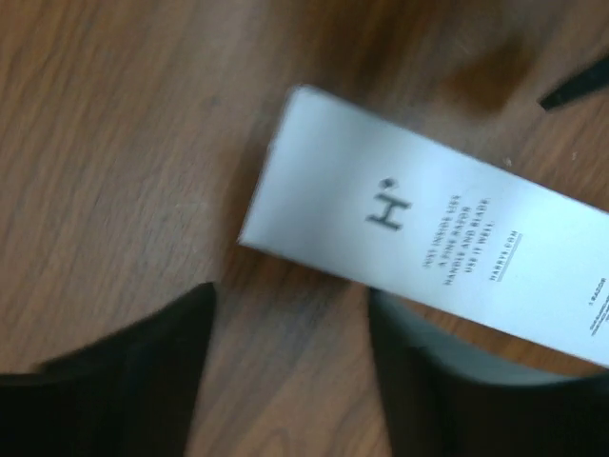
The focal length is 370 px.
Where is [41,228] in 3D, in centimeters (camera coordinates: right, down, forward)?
(-11.6, -0.2, 15.8)

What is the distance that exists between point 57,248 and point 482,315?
17.9cm

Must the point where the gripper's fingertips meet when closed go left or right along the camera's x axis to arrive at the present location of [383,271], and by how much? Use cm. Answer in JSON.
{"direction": "right", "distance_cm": 3.4}

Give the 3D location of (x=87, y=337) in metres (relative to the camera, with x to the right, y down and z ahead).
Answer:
(-0.104, 0.049, 0.171)

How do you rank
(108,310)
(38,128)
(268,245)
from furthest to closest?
(108,310)
(38,128)
(268,245)

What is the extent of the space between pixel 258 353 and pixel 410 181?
0.359 ft

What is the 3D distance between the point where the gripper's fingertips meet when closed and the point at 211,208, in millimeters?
50

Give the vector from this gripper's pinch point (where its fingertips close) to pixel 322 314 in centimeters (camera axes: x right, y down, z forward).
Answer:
(1.4, 1.5, 2.7)

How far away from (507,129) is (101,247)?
0.18 metres

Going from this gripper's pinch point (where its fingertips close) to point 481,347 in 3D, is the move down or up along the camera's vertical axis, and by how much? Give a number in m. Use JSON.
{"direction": "down", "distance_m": 0.033}

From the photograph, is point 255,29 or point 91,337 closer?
point 255,29

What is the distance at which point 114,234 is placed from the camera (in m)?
0.16

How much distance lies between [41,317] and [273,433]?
4.90 inches

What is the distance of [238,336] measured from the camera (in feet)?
0.58

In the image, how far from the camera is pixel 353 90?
153 millimetres

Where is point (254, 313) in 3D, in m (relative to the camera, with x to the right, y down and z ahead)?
(-0.026, 0.038, 0.173)

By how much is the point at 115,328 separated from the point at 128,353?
0.344 ft

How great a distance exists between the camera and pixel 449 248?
0.434 feet

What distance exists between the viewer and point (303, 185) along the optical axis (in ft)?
0.41

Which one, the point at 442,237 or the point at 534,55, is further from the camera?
the point at 534,55

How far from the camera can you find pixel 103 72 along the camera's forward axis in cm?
14.5

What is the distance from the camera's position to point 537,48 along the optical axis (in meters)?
0.15

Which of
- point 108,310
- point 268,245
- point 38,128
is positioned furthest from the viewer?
point 108,310

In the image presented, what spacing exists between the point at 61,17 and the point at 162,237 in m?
0.09

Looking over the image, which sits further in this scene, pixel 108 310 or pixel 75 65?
pixel 108 310

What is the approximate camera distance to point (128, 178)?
15.5cm

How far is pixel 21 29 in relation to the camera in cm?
14.0
